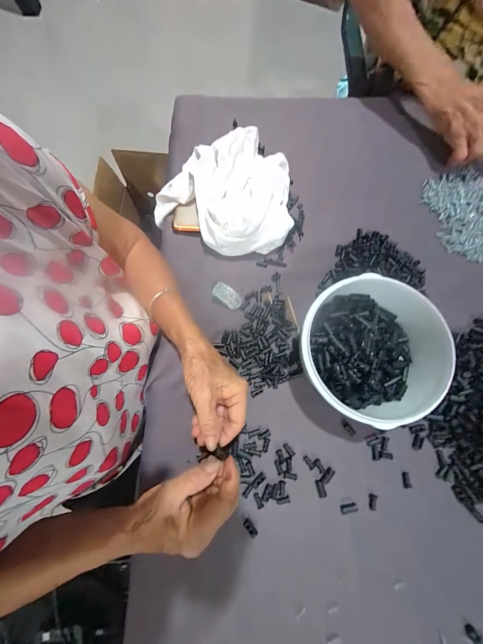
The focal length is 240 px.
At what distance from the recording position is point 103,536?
0.756 feet

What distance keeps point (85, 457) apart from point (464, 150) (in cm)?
61.3

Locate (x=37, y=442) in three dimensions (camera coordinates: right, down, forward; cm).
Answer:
(-14.9, 8.8, 17.6)

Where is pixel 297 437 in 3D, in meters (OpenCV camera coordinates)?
(0.074, 0.151, 0.316)

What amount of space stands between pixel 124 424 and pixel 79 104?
1276 millimetres

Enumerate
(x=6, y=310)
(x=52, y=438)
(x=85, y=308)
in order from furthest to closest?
1. (x=85, y=308)
2. (x=52, y=438)
3. (x=6, y=310)

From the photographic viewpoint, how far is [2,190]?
0.162m

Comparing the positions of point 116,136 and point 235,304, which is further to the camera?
point 116,136

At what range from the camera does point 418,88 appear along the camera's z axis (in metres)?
0.370

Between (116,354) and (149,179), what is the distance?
0.674m

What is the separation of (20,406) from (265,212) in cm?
32.5

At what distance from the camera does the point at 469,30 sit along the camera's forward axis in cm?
36.4

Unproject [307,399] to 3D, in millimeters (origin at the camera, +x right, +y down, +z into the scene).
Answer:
(90, 105, 327)

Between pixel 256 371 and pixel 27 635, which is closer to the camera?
pixel 256 371

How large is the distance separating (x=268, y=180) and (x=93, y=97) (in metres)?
1.088

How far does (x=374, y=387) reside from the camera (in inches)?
11.05

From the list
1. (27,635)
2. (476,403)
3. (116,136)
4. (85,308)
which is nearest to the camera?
(85,308)

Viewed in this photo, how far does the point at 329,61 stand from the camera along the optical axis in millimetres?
1384

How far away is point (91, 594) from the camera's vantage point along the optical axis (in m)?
0.410

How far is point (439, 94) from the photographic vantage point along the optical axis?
350 mm

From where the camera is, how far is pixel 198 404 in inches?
10.01

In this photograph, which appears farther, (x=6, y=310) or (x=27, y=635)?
(x=27, y=635)

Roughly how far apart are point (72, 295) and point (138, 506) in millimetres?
208
